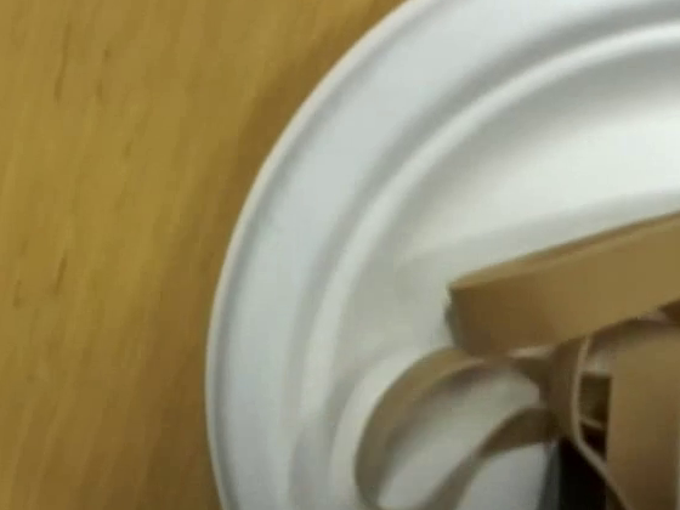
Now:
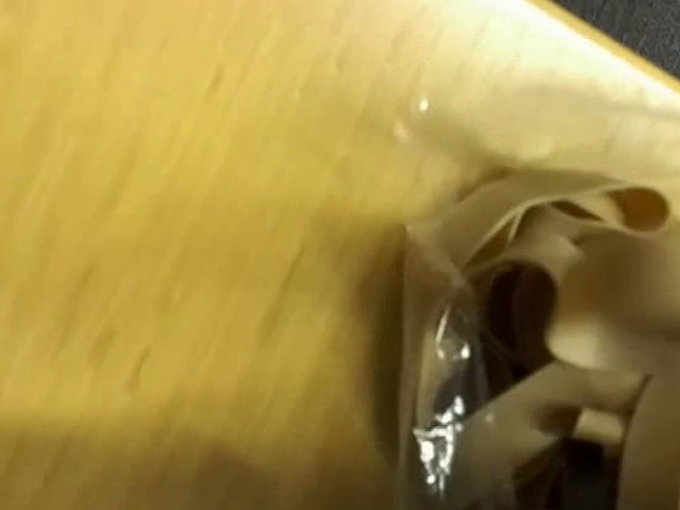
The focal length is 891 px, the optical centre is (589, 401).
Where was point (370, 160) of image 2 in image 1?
out of view
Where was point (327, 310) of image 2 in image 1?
out of view
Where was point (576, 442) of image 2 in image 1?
moved
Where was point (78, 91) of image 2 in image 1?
out of view
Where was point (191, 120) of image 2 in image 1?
out of view
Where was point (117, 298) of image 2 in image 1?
out of view
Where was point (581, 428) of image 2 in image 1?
moved
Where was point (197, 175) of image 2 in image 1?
out of view
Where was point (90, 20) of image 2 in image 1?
out of view
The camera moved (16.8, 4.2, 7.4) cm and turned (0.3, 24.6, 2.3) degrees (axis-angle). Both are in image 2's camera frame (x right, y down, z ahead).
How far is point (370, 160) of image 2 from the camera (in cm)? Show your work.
In image 1: out of view, so can't triangulate
Estimated depth ≈ 17.0 cm
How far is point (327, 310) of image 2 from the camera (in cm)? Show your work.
In image 1: out of view, so can't triangulate
Estimated depth ≈ 17.7 cm
